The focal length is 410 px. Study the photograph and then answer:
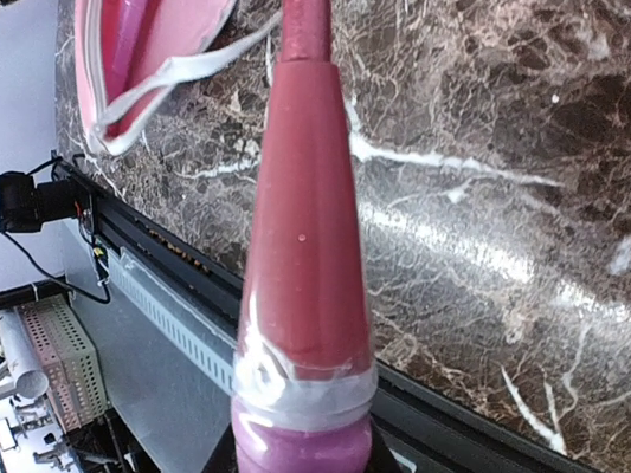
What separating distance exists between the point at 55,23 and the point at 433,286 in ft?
2.600

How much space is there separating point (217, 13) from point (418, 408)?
28.1 cm

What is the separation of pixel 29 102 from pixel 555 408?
863 millimetres

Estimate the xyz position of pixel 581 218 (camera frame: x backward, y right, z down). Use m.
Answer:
(-0.134, 0.103, -0.007)

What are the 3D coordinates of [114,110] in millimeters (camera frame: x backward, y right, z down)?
(-229, -128, -80)

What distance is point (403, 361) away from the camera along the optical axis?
0.686 ft

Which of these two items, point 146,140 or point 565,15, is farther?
point 146,140

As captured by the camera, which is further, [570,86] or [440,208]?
[440,208]

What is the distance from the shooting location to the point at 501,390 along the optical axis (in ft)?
0.563

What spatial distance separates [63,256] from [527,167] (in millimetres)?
867

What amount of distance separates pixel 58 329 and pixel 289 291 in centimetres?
87.1

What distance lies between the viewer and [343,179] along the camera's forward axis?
0.052m

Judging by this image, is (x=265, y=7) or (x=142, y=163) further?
(x=142, y=163)

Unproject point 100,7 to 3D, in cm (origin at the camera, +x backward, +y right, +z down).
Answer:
(-21.8, -14.5, -15.5)

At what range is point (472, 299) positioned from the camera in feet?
0.573

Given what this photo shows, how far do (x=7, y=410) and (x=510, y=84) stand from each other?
4.573 metres

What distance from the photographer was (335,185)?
0.169 ft

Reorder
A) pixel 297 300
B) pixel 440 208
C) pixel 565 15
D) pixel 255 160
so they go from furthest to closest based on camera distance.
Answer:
pixel 255 160
pixel 440 208
pixel 565 15
pixel 297 300

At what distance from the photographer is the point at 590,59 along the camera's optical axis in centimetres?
11.8

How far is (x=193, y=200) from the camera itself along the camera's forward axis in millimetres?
319

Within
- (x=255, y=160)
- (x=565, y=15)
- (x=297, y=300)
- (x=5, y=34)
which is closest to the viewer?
(x=297, y=300)

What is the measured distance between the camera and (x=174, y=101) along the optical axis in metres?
0.313

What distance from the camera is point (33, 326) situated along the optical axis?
69.7 centimetres
